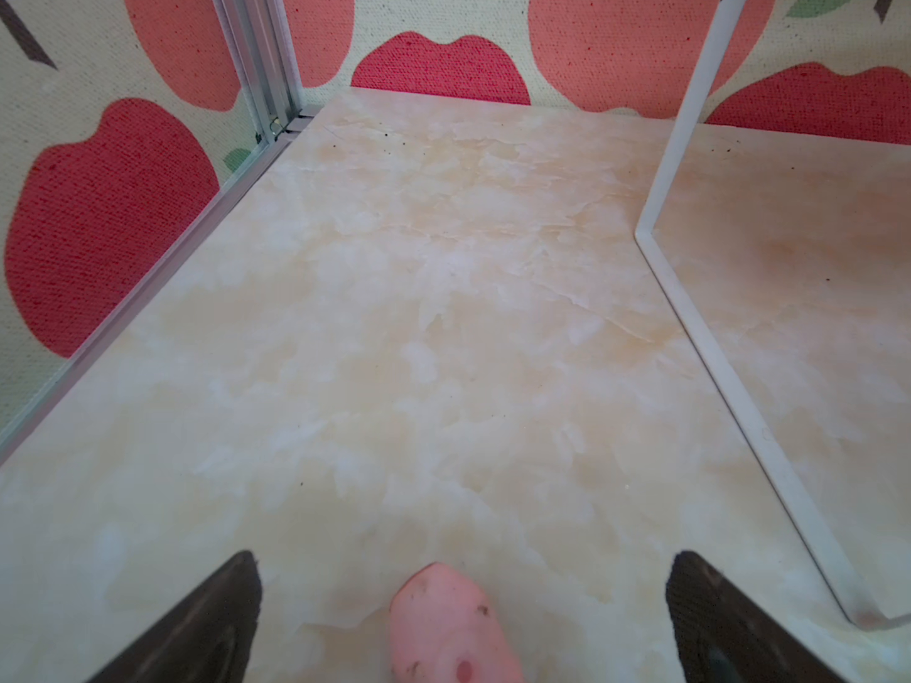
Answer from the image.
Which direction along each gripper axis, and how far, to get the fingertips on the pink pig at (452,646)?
0.004 m left, 0.040 m down, 0.006 m forward.
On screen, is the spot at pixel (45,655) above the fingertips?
No.
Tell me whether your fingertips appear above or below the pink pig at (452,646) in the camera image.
Above.
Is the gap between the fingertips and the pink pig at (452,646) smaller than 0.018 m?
No.
